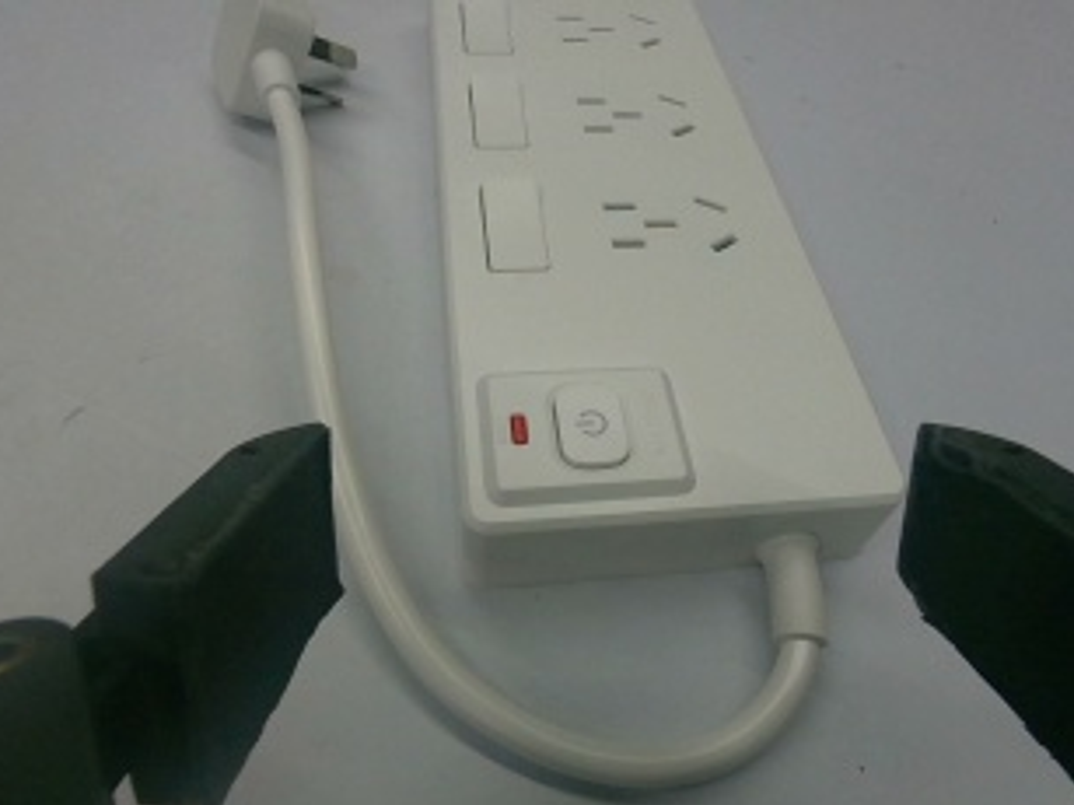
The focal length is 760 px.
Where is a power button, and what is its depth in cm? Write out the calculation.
Position in the image: (589, 404)
Edges: (557, 427), (624, 427)
Apparent span = 624 − 557 = 67 px
Real span ≈ 1.3 cm
Depth = focal length × real span ÷ apparent span = 760 × 1.3 ÷ 67 = 14.7 cm
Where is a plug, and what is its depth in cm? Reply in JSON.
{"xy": [288, 40], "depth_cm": 21.0}
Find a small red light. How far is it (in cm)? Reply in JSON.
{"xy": [516, 418], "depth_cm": 14.5}
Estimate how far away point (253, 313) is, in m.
0.189
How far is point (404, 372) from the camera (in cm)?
18.2
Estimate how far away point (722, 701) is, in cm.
14.4
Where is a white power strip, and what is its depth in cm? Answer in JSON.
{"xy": [669, 439], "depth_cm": 14.5}
